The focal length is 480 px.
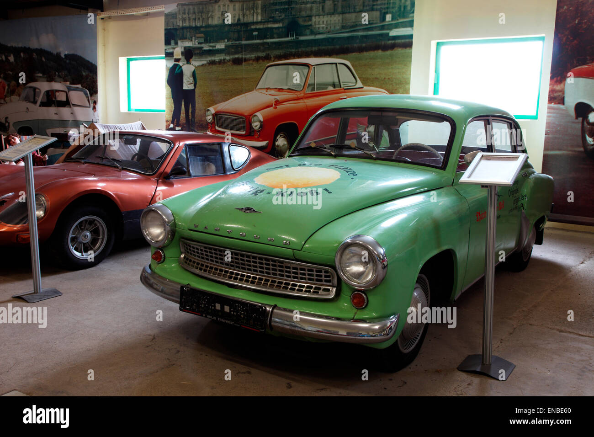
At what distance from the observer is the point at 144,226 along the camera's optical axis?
10.3ft

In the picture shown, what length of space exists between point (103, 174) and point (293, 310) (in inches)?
127

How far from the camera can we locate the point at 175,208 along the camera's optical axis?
10.1ft

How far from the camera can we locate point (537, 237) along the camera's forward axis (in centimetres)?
495

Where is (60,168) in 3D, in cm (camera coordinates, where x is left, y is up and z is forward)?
(246, 52, 502)

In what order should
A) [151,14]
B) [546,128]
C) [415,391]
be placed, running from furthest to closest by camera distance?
[151,14] > [546,128] > [415,391]

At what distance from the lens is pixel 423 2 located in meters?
7.55

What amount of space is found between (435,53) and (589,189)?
3.02 metres

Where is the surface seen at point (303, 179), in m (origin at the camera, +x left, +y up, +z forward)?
(-0.04, 0.25, 3.10)

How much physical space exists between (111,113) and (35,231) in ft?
28.1

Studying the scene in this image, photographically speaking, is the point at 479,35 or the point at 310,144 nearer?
the point at 310,144

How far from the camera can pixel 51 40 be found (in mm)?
11031

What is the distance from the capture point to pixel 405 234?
2.46 metres

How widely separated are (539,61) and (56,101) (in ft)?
31.6

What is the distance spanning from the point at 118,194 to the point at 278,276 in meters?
2.75

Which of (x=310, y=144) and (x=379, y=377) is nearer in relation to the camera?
(x=379, y=377)

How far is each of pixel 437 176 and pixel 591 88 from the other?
4732 mm

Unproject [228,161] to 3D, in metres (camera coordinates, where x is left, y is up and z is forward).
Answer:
(0.81, 0.68, 5.71)

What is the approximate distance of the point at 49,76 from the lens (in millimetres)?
11141

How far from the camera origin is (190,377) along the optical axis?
268 cm

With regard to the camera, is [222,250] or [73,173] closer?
[222,250]

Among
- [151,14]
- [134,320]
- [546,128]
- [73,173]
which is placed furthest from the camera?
[151,14]

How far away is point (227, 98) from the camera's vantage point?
924cm
